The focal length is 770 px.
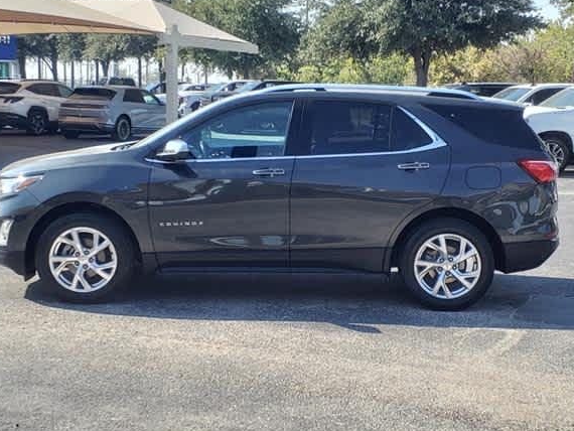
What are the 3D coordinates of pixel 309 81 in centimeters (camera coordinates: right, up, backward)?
(113, 669, -3821)

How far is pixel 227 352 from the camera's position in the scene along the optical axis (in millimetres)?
5241

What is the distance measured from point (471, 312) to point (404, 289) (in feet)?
2.74

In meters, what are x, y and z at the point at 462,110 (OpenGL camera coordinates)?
(1.45, 0.87, -6.31)

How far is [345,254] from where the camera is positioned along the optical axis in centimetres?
623

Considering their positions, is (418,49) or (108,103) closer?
(108,103)

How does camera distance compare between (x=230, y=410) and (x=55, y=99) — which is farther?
(x=55, y=99)

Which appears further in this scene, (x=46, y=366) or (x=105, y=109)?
(x=105, y=109)

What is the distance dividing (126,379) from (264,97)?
2.66m

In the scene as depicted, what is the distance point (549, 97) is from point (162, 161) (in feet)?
41.8

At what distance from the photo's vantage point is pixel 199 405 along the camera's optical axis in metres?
4.40

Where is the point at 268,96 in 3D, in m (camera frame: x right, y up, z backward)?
(-0.15, 0.98, -6.33)

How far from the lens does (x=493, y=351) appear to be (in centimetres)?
530

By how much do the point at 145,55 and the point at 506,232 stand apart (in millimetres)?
52258

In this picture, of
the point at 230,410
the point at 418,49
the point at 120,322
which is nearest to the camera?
the point at 230,410

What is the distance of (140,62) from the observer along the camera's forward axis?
197 ft

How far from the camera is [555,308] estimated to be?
635 cm

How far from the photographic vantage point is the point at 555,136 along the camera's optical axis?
609 inches

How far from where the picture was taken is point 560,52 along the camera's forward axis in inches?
1105

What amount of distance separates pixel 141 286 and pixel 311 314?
5.72 ft

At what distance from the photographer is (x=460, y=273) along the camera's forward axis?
622 cm

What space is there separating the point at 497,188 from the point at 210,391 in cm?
294

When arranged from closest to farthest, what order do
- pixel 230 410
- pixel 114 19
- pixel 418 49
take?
pixel 230 410, pixel 114 19, pixel 418 49
